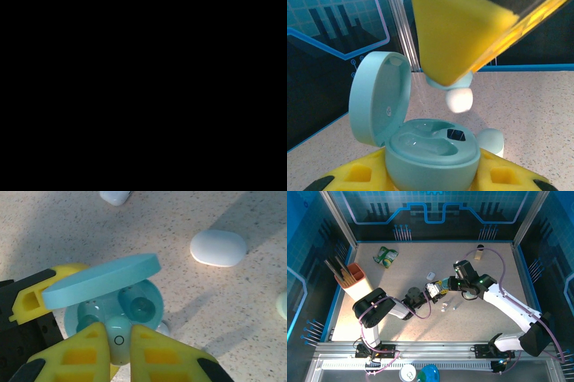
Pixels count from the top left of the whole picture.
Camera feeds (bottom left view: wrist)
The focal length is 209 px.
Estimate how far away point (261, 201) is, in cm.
24.9
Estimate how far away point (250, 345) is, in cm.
23.2
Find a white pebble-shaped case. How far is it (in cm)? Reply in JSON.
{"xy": [218, 248], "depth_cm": 23.5}
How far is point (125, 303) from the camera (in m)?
0.119
